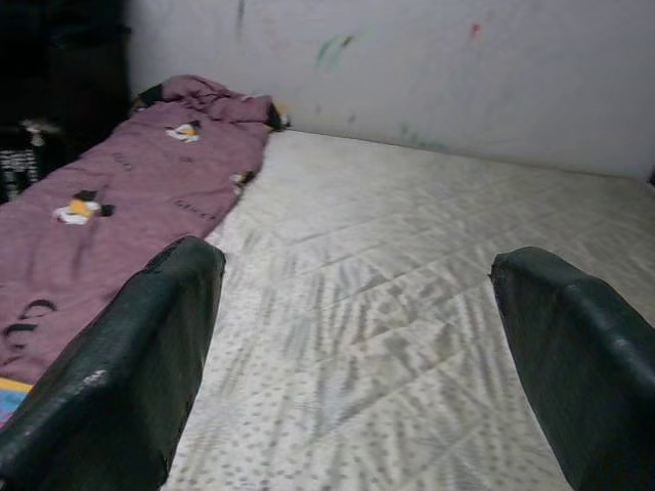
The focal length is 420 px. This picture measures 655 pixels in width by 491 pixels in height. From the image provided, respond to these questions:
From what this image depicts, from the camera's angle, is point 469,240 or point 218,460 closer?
point 218,460

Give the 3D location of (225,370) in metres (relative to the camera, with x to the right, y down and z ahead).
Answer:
(-0.138, 0.176, 0.566)

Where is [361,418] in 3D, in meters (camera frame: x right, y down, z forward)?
(0.044, 0.224, 0.524)

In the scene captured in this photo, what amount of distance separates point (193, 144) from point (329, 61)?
0.538m

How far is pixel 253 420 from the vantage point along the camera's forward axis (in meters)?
0.507

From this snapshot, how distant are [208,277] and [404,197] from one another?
3.404 ft

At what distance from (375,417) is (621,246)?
2.748 feet

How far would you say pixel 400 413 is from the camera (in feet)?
1.760

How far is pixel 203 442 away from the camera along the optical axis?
47.9cm

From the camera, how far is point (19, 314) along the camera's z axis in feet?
1.840

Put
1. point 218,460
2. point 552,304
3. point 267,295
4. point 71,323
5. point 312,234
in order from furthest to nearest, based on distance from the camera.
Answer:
point 312,234 > point 267,295 > point 71,323 > point 218,460 > point 552,304

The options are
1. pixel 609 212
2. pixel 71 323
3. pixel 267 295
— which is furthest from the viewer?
pixel 609 212

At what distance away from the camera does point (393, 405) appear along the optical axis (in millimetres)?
547

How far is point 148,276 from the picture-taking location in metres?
0.073

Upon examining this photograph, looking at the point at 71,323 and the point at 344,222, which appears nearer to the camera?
the point at 71,323

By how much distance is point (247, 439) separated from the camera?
486 mm

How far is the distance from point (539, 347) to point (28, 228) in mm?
910

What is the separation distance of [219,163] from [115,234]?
0.376m

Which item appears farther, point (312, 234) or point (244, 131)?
point (244, 131)

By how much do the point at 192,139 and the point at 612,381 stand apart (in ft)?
4.024

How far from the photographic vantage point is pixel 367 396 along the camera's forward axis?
1.820ft

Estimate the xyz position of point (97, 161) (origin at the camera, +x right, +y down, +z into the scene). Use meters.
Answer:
(-0.559, -0.195, 1.015)

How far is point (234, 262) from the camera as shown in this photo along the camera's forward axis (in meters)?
0.776
